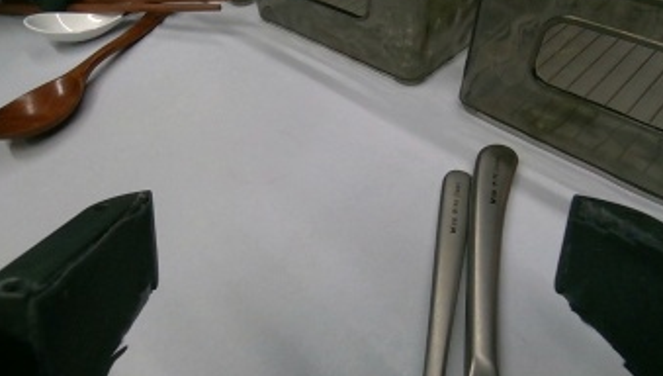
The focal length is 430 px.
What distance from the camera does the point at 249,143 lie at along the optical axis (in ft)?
0.738

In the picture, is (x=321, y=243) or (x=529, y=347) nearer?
(x=529, y=347)

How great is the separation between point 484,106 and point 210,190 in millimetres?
144

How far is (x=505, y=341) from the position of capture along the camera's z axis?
0.148 meters

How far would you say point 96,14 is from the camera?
0.321 meters

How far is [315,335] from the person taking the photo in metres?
0.154

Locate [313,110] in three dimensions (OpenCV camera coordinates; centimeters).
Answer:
(-1.0, -4.4, 23.9)

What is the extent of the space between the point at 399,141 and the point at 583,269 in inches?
5.52

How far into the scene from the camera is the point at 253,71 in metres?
0.271

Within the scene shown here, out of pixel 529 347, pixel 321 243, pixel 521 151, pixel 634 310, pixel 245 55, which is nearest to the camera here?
pixel 634 310

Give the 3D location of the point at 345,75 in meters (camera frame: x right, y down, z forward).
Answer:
(0.008, -0.069, 0.260)

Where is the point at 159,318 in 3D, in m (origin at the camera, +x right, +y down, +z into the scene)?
(-0.066, 0.050, 0.162)

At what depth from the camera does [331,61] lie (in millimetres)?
271

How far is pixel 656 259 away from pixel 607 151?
14.0cm

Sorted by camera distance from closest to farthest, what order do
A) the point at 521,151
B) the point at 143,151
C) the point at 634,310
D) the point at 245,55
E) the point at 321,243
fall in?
the point at 634,310
the point at 321,243
the point at 521,151
the point at 143,151
the point at 245,55

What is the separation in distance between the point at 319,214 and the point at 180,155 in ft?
0.285

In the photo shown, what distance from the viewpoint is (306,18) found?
0.278 m

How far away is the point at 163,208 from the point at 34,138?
0.374 feet

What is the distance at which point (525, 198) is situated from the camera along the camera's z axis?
0.188 meters

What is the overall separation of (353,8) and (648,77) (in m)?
0.165

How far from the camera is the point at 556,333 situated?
0.149 metres

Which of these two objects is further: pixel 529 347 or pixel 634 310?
pixel 529 347

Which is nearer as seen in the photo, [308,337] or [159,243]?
[308,337]
